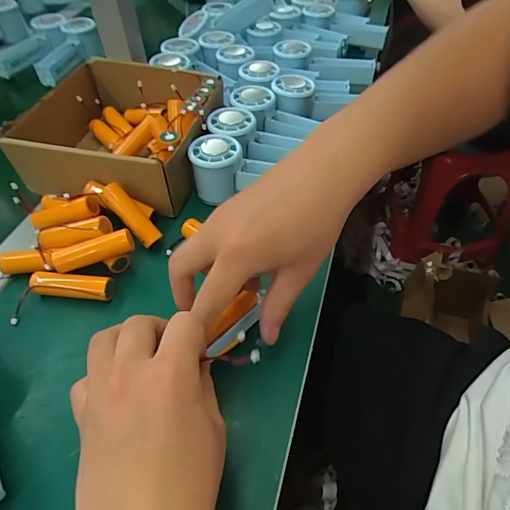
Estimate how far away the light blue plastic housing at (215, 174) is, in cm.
43.4
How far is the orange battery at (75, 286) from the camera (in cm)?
36.2
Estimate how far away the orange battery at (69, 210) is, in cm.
40.5
